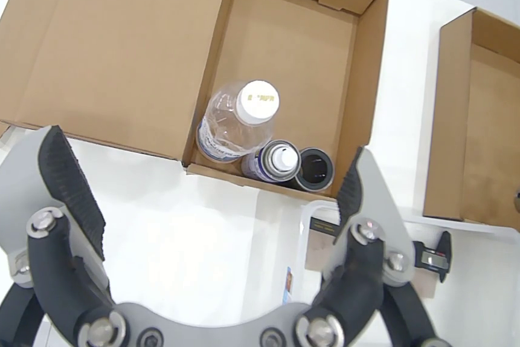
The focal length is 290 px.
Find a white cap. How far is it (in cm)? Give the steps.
Position in the image: (256, 99)
Opposite edges: (257, 80), (257, 124)
Size in pixels = 124 - 80 = 44 px
Real size ≈ 3.2 cm
Distance = focal length * real size / size in pixels = 290 * 3.2 / 44 = 21.1 cm
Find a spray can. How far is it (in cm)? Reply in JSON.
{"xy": [275, 163], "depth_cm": 29.8}
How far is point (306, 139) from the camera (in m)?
0.409
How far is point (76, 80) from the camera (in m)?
0.338
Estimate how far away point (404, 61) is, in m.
0.456
